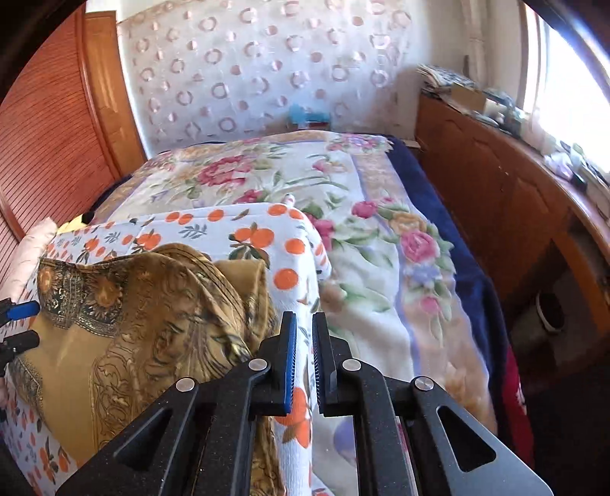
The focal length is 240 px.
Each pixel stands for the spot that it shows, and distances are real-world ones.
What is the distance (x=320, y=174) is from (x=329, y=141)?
35.1 cm

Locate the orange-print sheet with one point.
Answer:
[289, 244]

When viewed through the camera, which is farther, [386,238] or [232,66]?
[232,66]

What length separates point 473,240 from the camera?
1.106m

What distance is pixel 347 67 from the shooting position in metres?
1.310

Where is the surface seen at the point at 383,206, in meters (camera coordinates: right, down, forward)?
(0.246, -0.168, 0.683)

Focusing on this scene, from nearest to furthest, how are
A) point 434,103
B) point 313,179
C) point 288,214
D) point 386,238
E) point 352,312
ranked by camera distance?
1. point 288,214
2. point 352,312
3. point 386,238
4. point 313,179
5. point 434,103

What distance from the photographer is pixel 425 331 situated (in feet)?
1.278

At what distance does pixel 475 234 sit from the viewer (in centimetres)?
107.8

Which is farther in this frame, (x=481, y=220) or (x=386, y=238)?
(x=481, y=220)

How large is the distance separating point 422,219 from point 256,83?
5.359ft

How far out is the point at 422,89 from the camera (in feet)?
4.459

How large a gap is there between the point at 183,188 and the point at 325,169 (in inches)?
22.39

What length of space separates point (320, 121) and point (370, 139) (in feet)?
2.111

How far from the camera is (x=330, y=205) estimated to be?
27.35 inches

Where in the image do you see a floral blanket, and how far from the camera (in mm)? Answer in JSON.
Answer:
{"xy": [366, 237], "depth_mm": 585}

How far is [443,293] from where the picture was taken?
43.7cm

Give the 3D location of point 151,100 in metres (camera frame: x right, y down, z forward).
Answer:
(-1.315, -1.398, 1.389)

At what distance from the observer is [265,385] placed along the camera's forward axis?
7.3 cm
